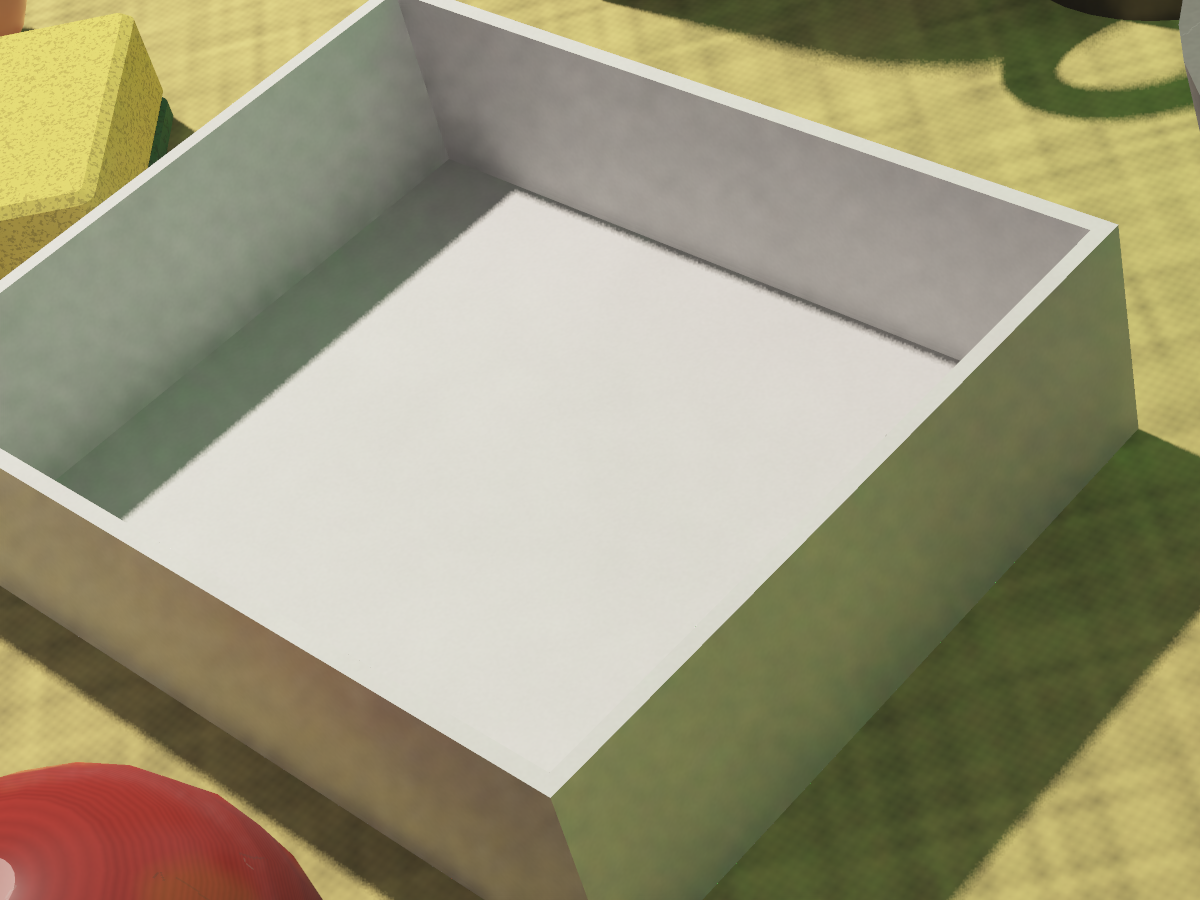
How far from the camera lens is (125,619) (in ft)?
1.361

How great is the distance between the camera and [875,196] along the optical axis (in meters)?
0.425

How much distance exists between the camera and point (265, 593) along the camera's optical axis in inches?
17.10

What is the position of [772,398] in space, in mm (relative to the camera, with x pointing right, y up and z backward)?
(31, 9, -442)

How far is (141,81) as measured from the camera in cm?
53.7

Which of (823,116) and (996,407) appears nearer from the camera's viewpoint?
(996,407)

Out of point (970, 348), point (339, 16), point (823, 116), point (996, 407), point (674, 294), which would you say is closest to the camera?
point (996, 407)

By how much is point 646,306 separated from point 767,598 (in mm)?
125

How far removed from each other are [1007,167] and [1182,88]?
0.039 m

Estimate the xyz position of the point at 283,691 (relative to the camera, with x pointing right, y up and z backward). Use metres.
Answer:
(-0.049, -0.037, -0.381)

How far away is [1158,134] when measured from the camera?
47.7cm

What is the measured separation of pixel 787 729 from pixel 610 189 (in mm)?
147

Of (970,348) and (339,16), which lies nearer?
(970,348)

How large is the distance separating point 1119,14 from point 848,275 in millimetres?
104

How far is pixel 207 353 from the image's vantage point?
0.487 m

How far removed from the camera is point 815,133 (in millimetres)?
426

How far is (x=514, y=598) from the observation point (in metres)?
0.420

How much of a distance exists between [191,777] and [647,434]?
0.100 metres

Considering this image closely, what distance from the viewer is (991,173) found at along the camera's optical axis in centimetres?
48.0

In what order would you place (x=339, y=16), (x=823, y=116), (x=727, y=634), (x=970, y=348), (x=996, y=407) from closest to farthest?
(x=727, y=634) < (x=996, y=407) < (x=970, y=348) < (x=823, y=116) < (x=339, y=16)

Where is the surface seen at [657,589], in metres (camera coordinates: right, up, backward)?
(0.010, -0.023, -0.414)

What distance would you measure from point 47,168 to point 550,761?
0.603ft
